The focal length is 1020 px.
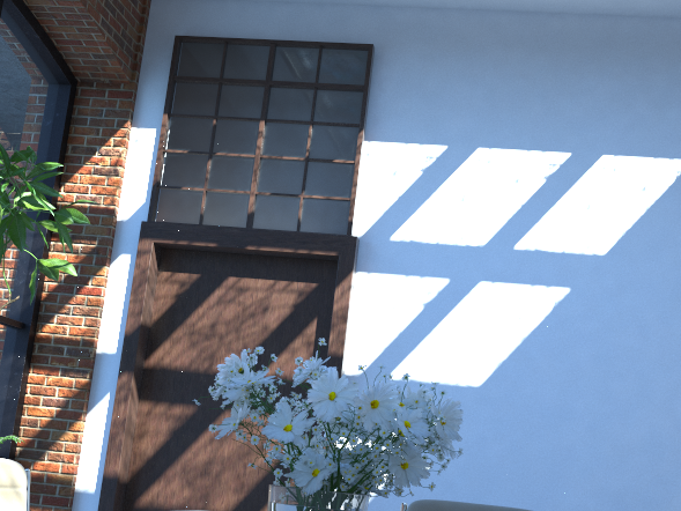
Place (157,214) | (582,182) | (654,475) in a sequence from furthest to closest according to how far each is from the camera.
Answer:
(157,214) > (582,182) > (654,475)

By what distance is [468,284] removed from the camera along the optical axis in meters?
6.23

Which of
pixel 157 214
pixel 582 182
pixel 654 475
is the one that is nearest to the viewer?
pixel 654 475

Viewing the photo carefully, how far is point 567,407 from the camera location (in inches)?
234

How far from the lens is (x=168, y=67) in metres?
6.95

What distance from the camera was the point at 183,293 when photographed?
6624mm

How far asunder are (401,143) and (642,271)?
170 centimetres

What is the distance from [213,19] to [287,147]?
1.08 metres

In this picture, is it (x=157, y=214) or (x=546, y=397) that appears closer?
(x=546, y=397)

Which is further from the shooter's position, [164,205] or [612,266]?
[164,205]

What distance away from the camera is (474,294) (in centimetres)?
621

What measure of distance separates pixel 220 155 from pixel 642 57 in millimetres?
2737

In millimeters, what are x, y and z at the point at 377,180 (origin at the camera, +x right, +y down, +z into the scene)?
(236, -469, 6495)

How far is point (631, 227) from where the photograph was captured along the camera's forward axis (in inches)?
241

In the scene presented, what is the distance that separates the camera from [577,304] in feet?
19.9

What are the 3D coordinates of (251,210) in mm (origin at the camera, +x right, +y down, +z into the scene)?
(-557, -278, 6532)

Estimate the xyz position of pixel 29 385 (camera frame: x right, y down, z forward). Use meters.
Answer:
(-1.95, 0.82, 6.55)

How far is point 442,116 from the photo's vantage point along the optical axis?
651 cm

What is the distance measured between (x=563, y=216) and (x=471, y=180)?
2.02ft

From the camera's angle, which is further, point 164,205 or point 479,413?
point 164,205

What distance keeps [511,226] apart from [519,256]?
0.65 ft

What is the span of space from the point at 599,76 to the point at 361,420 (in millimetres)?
5672

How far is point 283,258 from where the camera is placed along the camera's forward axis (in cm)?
655
